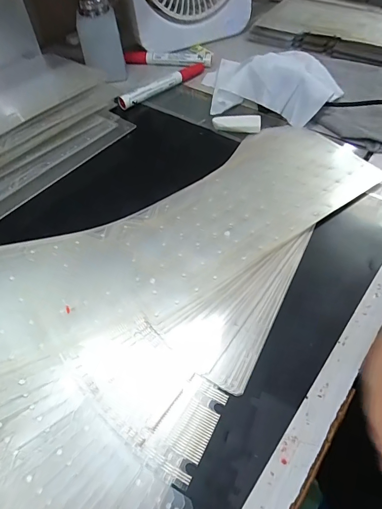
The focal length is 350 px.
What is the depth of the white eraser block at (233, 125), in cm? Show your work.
Edge pixels: (212, 124), (261, 124)
Physical size across the view: about 5.7 cm
Size in pixels = 261 - 212 = 49 px
Distance from the camera = focal length * physical size / size in pixels = 350 * 5.7 / 49 = 40.7 cm
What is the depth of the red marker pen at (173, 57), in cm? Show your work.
Edge pixels: (124, 56), (211, 59)
Physical size across the view: about 12.8 cm
Size in pixels = sqrt((211 - 124)^2 + (59 - 56)^2) = 87 px
Distance from the camera = focal length * physical size / size in pixels = 350 * 12.8 / 87 = 51.5 cm
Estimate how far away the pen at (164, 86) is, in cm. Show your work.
Edge pixels: (118, 105), (204, 65)
Physical size across the view: about 12.8 cm
Size in pixels = sqrt((204 - 118)^2 + (105 - 65)^2) = 95 px
Distance from the camera = focal length * physical size / size in pixels = 350 * 12.8 / 95 = 47.2 cm
